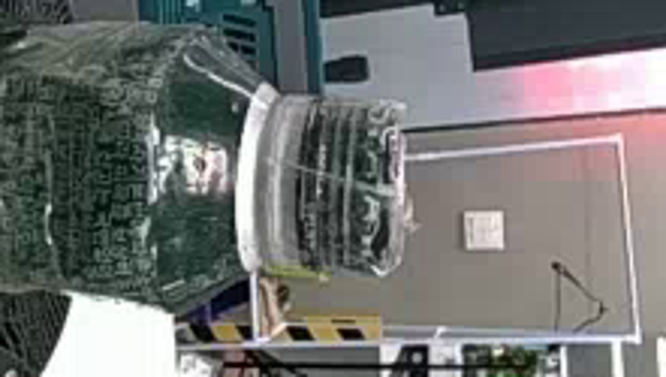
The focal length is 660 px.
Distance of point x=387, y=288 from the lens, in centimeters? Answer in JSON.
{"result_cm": 230}
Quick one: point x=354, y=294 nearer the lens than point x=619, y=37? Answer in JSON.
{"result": false}
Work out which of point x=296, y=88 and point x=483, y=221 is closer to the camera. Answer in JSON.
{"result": "point x=296, y=88"}
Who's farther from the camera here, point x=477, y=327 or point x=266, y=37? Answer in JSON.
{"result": "point x=477, y=327"}
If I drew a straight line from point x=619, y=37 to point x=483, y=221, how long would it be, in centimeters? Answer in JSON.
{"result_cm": 86}
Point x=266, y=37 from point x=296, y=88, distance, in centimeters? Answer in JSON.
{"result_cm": 5}
